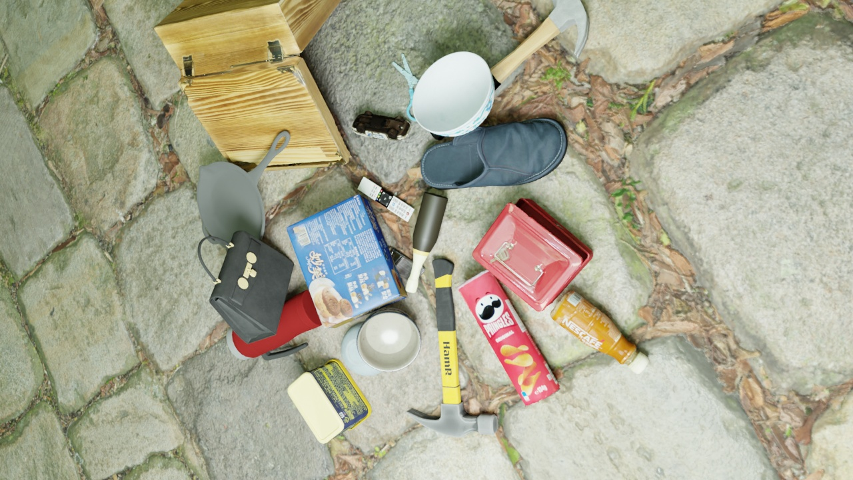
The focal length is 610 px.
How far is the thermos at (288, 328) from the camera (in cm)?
123.2
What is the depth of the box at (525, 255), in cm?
101.7
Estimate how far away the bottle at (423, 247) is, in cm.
111.1
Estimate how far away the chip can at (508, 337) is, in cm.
104.4
